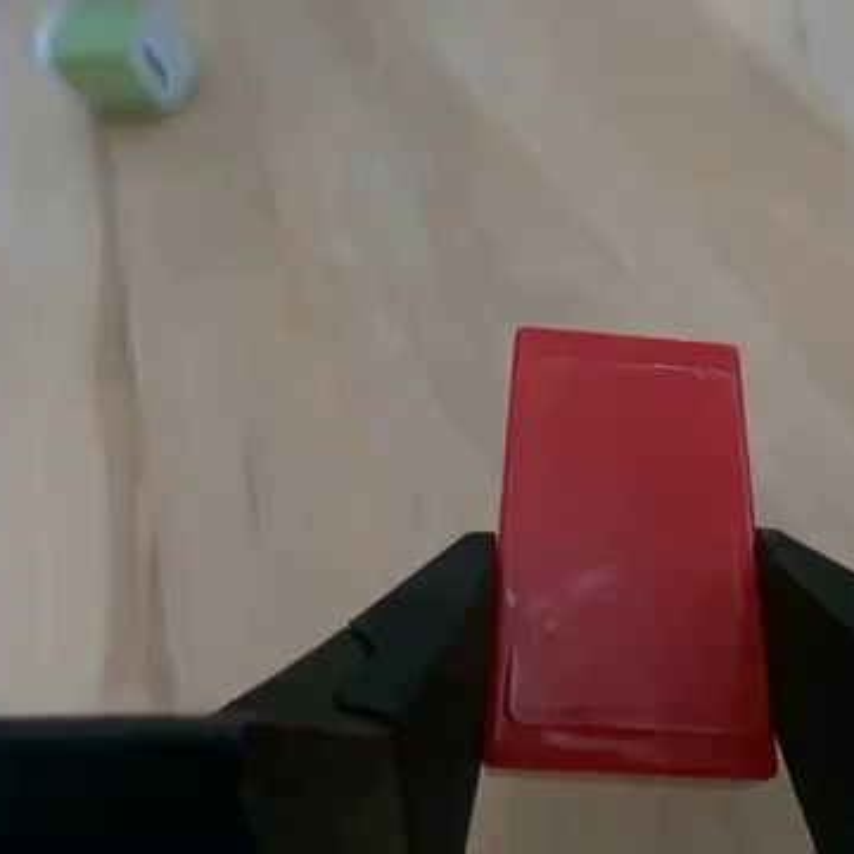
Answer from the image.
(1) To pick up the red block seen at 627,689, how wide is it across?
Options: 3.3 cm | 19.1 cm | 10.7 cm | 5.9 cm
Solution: 3.3 cm
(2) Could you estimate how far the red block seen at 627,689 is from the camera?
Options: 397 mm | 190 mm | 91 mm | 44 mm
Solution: 91 mm
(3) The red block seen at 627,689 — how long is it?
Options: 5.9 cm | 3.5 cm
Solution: 5.9 cm
